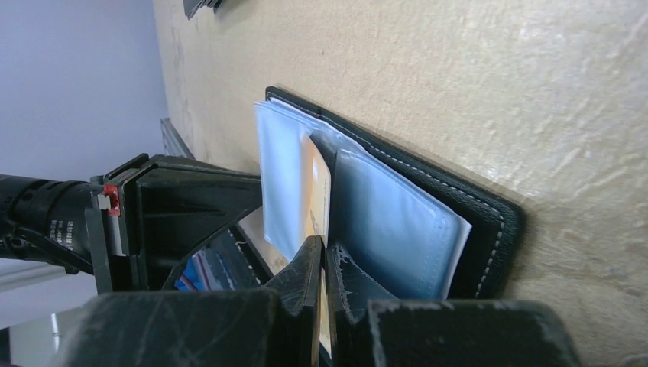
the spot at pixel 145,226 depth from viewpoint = 20.7 cm
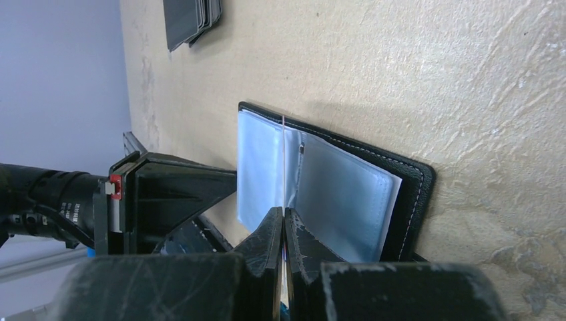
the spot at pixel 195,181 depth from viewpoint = 23.8 cm
